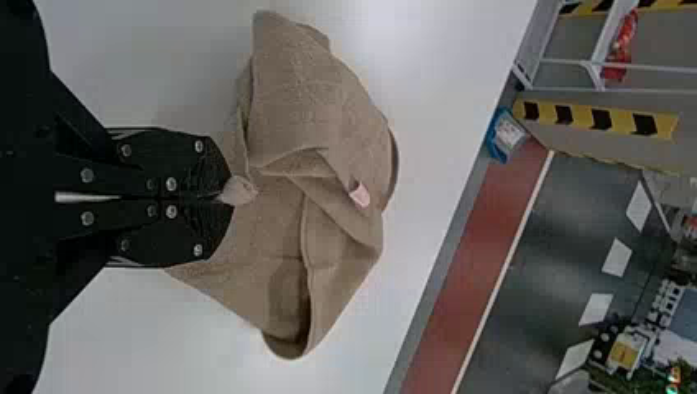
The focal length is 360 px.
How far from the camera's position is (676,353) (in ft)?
35.873

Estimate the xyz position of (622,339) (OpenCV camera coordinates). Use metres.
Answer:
(5.299, 2.839, 6.981)

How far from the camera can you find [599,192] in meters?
4.204

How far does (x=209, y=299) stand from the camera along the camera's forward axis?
1.162 feet

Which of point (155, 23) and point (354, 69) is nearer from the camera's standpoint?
point (155, 23)

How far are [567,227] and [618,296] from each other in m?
5.289

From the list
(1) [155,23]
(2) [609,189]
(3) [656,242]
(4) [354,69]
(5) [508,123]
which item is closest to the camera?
(1) [155,23]

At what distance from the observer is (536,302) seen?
3854 millimetres

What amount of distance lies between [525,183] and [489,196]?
53.3cm

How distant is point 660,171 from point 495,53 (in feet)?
8.055

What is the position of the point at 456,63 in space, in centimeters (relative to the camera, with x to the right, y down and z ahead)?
(14.7, -19.1, 51.2)

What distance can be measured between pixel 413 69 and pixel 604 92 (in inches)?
75.01

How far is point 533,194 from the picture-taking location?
2.896 m

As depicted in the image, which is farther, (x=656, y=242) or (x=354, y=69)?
(x=656, y=242)

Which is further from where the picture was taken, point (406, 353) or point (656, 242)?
point (656, 242)

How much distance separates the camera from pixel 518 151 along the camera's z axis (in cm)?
249.2

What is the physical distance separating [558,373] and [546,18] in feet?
19.089

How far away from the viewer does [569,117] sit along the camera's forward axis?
6.605ft

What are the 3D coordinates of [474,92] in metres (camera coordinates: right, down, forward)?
(0.186, -0.159, 0.549)

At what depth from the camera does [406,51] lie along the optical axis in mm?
453

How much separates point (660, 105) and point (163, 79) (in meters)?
2.188

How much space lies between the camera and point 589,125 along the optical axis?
1.948 metres

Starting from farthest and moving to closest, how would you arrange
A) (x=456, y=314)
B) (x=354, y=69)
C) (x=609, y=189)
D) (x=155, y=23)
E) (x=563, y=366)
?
(x=563, y=366), (x=609, y=189), (x=456, y=314), (x=354, y=69), (x=155, y=23)
